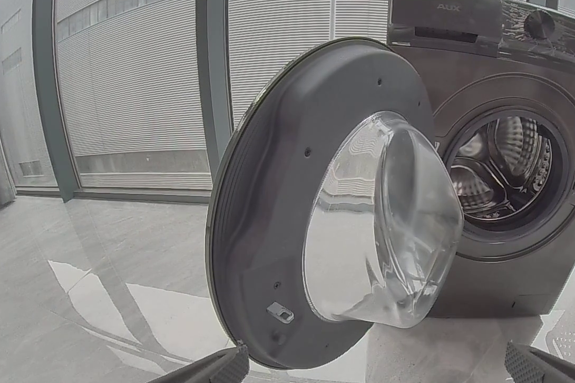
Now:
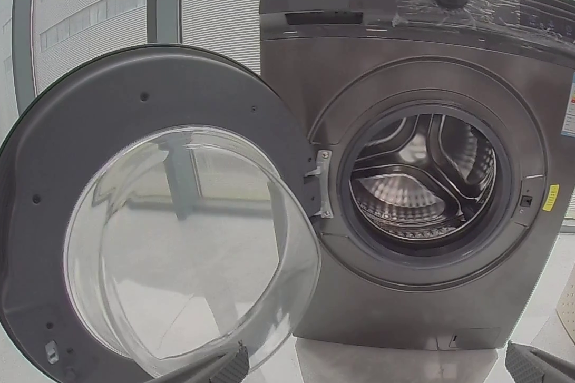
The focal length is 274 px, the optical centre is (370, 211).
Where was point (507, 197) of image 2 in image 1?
[565, 182]
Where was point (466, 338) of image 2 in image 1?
[521, 305]
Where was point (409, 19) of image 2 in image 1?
[510, 44]
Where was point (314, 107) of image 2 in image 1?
[430, 105]
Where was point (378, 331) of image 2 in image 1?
[450, 301]
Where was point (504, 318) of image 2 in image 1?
[552, 286]
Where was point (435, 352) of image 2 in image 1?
[495, 320]
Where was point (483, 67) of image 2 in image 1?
[555, 83]
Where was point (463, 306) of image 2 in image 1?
[523, 275]
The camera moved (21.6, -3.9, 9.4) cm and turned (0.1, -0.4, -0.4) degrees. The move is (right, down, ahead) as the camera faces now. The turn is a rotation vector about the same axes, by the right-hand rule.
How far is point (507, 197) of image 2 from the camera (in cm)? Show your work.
Match in image 1: (565, 182)
Lens distortion: too large to triangulate
Depth by eye ≈ 47.8 cm
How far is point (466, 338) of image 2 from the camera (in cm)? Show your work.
Match in image 1: (521, 305)
Lens distortion: too large to triangulate
Depth by eye ≈ 65.9 cm
